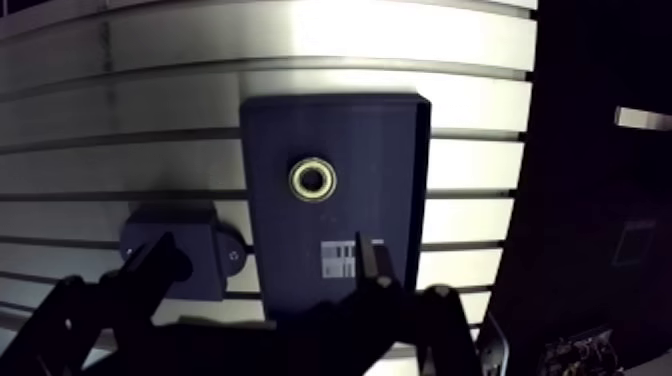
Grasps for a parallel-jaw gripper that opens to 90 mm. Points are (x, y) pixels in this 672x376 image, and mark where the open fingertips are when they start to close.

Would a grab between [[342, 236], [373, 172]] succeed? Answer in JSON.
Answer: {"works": false, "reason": "misses"}

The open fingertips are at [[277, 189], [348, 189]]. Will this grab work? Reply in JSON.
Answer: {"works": true}

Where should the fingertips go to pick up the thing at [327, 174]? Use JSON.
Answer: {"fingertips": [[277, 176], [347, 177]]}

